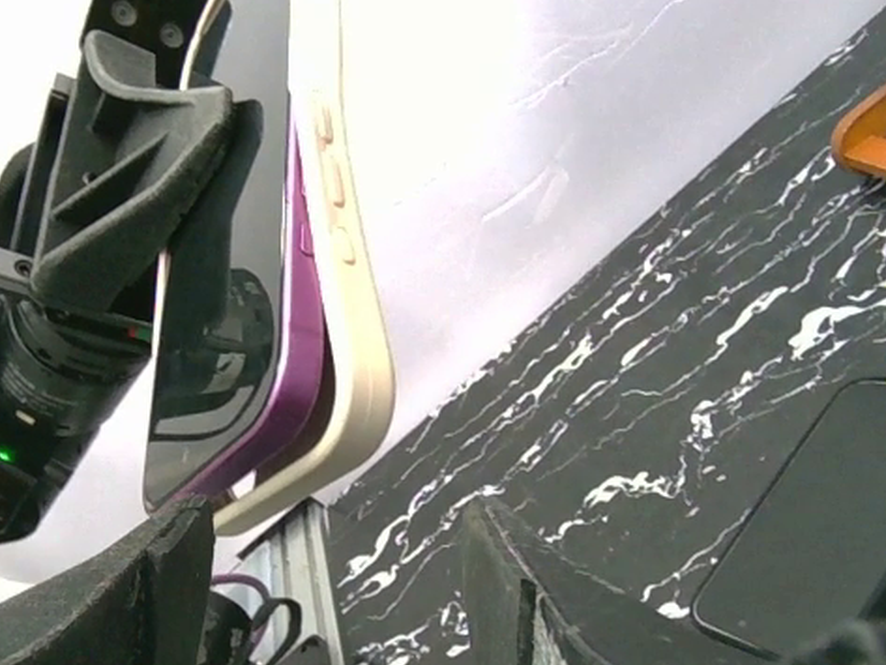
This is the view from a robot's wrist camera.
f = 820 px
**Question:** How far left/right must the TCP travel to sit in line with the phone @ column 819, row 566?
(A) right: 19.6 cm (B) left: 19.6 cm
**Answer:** A

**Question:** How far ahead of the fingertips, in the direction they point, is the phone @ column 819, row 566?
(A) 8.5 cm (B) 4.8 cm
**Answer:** A

